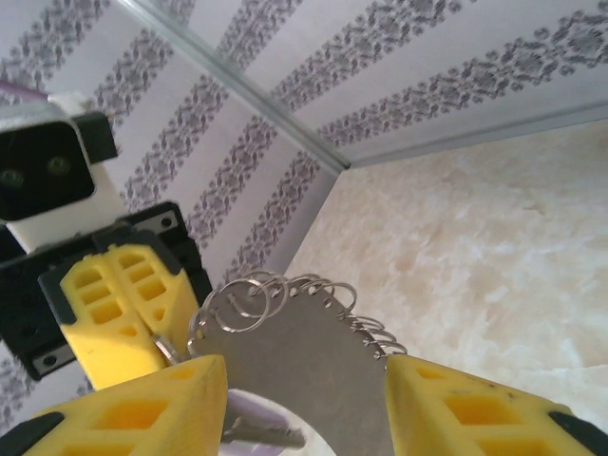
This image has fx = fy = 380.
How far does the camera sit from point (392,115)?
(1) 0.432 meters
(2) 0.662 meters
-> 2
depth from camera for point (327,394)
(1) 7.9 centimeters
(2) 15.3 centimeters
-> 2
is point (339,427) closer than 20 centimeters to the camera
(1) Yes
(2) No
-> 1
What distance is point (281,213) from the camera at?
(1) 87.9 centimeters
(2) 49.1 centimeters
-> 1
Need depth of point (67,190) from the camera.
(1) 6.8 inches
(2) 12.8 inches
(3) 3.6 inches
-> 1
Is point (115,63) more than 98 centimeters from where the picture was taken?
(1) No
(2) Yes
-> 1
